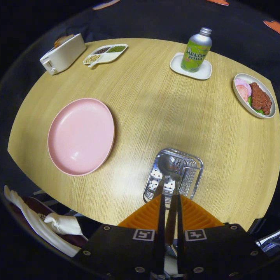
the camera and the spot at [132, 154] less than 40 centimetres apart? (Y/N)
Y
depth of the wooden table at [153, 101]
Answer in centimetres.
About 32.5 centimetres
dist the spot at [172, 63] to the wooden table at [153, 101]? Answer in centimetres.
About 19.1 centimetres
